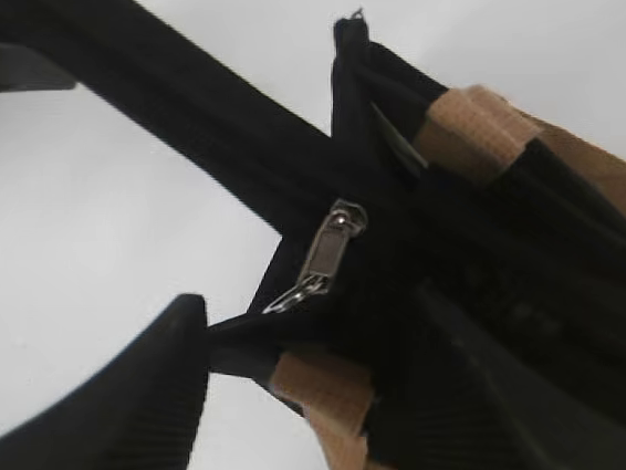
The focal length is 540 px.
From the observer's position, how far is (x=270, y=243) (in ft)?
1.071

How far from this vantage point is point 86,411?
75 mm

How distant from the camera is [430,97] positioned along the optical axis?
147mm

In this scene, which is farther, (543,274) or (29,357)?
(29,357)

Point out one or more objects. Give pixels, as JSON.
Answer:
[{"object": "zipper", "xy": [326, 254]}]

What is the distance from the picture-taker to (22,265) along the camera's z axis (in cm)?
35.0

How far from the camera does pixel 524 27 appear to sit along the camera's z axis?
1.046 ft

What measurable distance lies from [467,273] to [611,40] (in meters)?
0.240

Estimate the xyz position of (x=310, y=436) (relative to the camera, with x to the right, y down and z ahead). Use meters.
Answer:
(-0.002, 0.114, 0.313)

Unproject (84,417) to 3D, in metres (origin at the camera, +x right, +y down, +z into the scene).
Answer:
(-0.031, 0.024, 0.074)

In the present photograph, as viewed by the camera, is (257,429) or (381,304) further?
(257,429)

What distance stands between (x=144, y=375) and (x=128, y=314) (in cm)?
26.7

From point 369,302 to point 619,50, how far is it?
0.840ft

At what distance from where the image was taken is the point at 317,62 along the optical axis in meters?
0.336

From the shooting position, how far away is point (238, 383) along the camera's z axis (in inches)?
12.71

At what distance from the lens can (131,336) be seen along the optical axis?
1.097ft

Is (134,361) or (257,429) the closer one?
(134,361)

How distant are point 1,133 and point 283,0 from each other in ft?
0.681
